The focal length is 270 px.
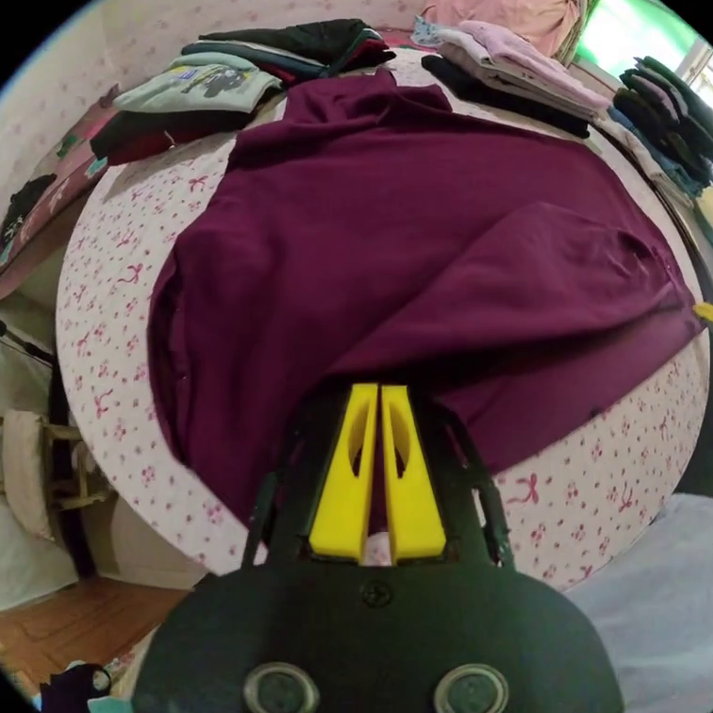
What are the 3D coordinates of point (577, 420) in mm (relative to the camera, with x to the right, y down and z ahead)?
(204, 54, 186)

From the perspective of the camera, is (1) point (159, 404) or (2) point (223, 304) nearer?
(1) point (159, 404)

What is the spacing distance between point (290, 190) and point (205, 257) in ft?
0.401

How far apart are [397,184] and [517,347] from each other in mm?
225

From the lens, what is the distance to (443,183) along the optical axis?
0.910 ft

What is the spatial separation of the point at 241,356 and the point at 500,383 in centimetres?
20.8

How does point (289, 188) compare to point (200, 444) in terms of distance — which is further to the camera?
point (289, 188)

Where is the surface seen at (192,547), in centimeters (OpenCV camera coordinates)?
(-15.2, 16.4, 17.2)

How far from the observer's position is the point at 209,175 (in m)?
0.299

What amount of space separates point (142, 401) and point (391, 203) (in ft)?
1.061

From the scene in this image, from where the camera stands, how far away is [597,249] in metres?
0.242

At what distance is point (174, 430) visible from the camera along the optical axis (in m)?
0.170

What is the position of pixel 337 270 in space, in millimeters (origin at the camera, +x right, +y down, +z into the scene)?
(-17, -76, 227)

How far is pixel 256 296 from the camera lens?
21.9cm

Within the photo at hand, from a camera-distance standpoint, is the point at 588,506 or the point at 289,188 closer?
the point at 588,506

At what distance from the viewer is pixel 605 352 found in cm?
20.4

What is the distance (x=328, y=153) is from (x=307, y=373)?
11.38 inches

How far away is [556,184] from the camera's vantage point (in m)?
0.298

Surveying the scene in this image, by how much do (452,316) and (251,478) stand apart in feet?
0.634

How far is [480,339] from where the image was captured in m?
0.191

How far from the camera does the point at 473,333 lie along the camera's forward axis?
0.625ft
